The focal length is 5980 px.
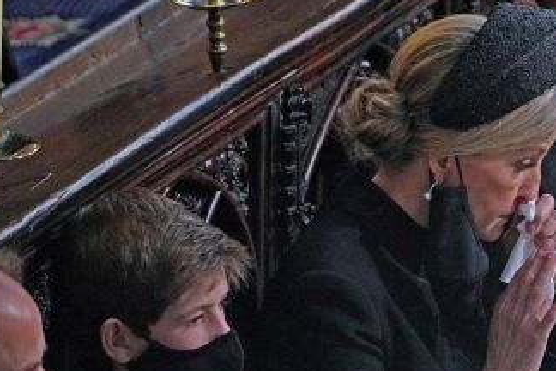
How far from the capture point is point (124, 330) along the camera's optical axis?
914 centimetres

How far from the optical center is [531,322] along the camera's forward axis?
1043 centimetres

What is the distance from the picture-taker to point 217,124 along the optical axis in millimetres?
10137

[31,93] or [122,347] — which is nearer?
[122,347]

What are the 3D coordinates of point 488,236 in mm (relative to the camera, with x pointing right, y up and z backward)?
(361, -87, -10277)

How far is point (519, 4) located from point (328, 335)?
910 mm

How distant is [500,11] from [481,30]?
0.09 m

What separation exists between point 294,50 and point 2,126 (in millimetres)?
536

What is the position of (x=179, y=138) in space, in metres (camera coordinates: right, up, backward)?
(-0.16, 0.08, -9.89)

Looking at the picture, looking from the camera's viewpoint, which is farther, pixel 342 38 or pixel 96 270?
pixel 342 38

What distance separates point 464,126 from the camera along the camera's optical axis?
32.9 ft

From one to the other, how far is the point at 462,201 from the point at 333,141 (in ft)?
2.50

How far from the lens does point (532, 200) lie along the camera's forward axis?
10300mm

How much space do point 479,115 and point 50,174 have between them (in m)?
0.85

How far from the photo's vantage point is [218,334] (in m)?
9.27

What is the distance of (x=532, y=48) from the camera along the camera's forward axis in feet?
33.2

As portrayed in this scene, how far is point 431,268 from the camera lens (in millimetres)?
10239

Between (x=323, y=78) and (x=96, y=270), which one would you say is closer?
(x=96, y=270)

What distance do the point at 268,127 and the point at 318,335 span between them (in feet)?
1.75

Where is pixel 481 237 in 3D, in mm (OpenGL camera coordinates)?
(349, -90, -10254)

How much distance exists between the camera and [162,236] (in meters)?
9.16
